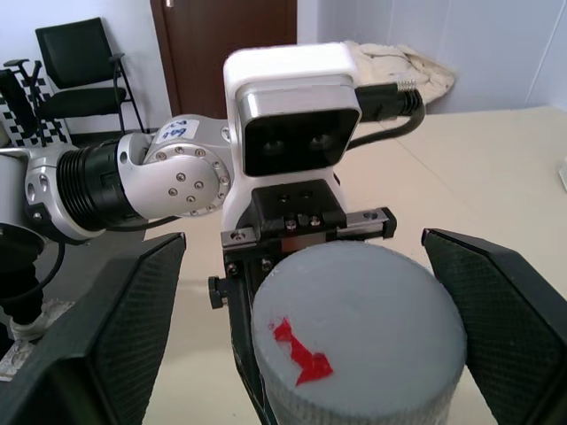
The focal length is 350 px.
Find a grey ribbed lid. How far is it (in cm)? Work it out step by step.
Location: (359, 328)
Edges: (252, 333), (464, 333)
Size in the image = 464 - 252 = 212 px
True size: about 4.6 cm
Distance from the camera = focal length * true size / size in the image = 350 * 4.6 / 212 = 7.6 cm
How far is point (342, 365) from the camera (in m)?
0.069
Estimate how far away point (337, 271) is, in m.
0.087
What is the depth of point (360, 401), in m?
0.064
